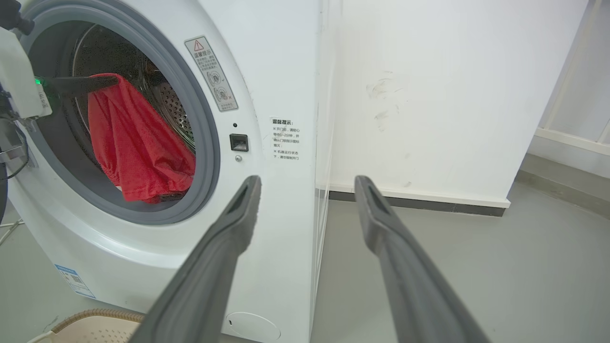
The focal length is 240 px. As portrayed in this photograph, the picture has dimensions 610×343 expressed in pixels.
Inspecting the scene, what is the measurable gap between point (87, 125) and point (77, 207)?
159 millimetres

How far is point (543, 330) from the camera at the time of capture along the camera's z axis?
0.52 metres

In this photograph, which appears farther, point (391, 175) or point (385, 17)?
point (391, 175)

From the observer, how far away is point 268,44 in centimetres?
21.9

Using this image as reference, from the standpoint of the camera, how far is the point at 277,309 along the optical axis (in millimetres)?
420

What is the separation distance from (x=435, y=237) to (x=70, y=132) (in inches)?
39.70

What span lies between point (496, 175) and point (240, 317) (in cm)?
93.3

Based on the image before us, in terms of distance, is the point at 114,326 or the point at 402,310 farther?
the point at 114,326

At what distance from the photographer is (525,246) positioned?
2.489ft

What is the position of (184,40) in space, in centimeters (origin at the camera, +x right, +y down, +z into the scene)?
(-12.7, -13.7, 24.9)

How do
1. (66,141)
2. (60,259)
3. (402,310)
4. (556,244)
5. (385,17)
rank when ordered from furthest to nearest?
1. (556,244)
2. (385,17)
3. (60,259)
4. (66,141)
5. (402,310)

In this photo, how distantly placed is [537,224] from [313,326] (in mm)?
928

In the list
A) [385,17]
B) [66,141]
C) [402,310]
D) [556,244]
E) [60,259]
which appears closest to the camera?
[402,310]

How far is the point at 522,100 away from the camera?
2.326 feet

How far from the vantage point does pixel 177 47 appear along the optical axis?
0.832ft

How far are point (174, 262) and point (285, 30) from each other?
16.52 inches

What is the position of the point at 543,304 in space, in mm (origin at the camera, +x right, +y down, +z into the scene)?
(632, 359, 579)

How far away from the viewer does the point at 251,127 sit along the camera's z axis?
0.922ft

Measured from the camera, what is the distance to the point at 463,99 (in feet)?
2.43

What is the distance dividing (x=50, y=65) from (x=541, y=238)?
1.37m

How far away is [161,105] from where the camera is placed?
2.380ft

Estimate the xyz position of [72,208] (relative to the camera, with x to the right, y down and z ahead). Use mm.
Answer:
(-432, 75, 425)

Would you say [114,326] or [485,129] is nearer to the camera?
[114,326]
